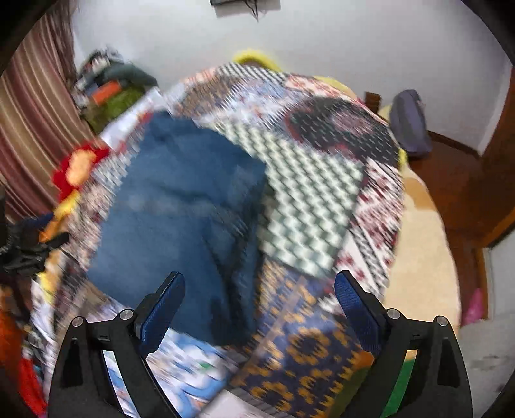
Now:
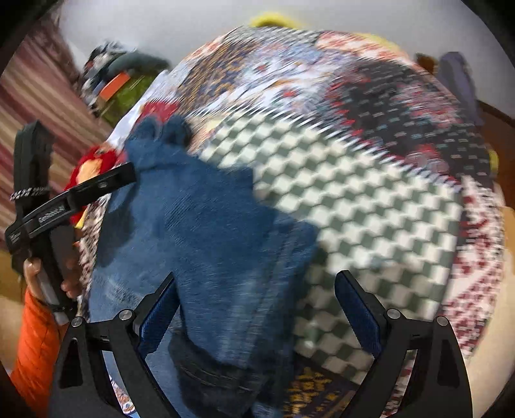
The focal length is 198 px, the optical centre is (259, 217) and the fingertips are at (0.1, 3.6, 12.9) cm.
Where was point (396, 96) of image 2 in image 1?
[330, 118]
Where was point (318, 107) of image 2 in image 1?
[276, 124]
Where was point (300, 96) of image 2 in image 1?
[266, 117]
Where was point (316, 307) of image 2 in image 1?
[270, 218]
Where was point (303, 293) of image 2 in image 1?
[260, 210]
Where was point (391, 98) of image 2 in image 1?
[327, 120]
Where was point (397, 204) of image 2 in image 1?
[319, 172]
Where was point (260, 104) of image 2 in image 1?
[241, 120]
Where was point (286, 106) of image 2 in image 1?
[256, 122]
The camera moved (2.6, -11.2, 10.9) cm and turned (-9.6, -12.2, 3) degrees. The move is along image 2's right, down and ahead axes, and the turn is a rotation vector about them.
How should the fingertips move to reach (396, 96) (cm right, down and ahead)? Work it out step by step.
Match in image 1: (330, 118)
Lens distortion: too large to triangulate
Depth by eye: about 17.3 cm
Right of the camera: about 17.6 cm
Down from the camera: about -15.5 cm
From the fingertips = (right, down, depth) - fingertips = (17.6, -15.5, 17.3) - (0.1, 3.6, 12.9) = (17.5, -19.1, 4.4) cm
Would the fingertips close on that exact spot? no
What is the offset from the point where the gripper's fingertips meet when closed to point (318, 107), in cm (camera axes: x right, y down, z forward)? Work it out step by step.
Match in image 1: (276, 124)
Lens distortion: noticeable, but triangulation still works here
Corrected for the turn = (276, 124) rotated by (9.6, 12.2, -3) degrees = (318, 72)
Shift in y = 72 - 107 = -35 px
Pixels from centre = 72 - 217 = -145 px
Depth = (focal length * move down - pixels from centre * move ahead) / shift = (198 * (-11.2) - (-145) * 10.9) / (-35) = (-2217.6 - (-1580.5)) / (-35) = -637.1 / (-35) = 18.2 cm
Right of the camera: about 6.4 cm
Down from the camera: about -11.7 cm
From the fingertips = (right, down, depth) - fingertips = (6.4, -11.7, 18.2) - (0.1, 3.6, 12.9) = (6.3, -15.3, 5.3) cm
Would the fingertips close on that exact spot? no
